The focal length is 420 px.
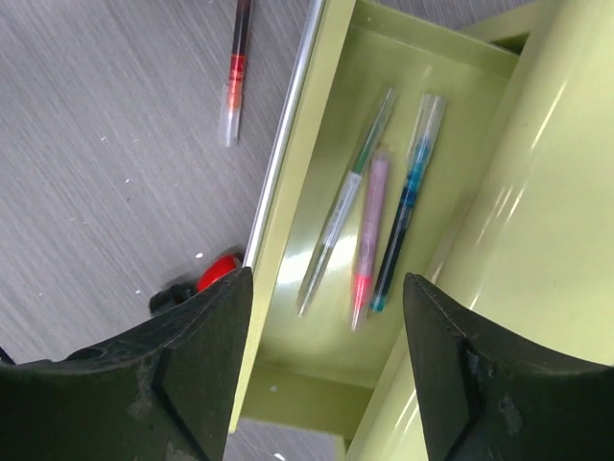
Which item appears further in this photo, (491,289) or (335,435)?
(335,435)

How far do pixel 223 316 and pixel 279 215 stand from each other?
0.314 ft

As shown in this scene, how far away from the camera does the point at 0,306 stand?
0.359 m

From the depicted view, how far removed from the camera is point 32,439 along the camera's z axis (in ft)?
0.159

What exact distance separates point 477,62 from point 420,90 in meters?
0.034

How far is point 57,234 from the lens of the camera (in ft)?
1.122

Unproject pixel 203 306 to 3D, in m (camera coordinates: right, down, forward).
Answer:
(-0.026, 0.019, 0.107)

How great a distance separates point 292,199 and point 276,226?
1.6cm

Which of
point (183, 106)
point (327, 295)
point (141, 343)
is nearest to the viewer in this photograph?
point (141, 343)

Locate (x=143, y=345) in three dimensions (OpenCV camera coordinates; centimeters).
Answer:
(-3.2, 2.2, 8.2)

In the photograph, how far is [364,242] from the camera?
263 mm

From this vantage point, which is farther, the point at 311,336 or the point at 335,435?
the point at 311,336

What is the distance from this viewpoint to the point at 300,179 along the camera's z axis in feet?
0.648

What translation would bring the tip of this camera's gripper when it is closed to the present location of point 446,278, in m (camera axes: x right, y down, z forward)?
(0.056, 0.004, 0.034)

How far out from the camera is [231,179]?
33.4 centimetres

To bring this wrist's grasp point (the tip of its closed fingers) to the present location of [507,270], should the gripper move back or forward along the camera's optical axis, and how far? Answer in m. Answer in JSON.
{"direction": "forward", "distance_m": 0.022}

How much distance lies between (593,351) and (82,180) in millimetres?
350

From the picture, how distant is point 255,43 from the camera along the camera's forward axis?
304 millimetres

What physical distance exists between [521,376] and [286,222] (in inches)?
6.13

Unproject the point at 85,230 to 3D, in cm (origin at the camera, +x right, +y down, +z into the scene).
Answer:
(-17.6, 0.0, 34.2)

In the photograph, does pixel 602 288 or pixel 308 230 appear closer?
pixel 602 288

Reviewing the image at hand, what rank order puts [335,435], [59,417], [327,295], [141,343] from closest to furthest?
[59,417] < [141,343] < [335,435] < [327,295]

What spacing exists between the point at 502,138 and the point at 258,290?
0.444 feet

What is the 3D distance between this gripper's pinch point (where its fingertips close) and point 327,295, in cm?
13.5

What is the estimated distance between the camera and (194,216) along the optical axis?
0.342m

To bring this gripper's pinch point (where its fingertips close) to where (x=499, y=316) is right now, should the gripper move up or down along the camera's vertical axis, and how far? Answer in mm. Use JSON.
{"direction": "down", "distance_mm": 20}

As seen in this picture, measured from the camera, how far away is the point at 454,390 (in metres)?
0.085
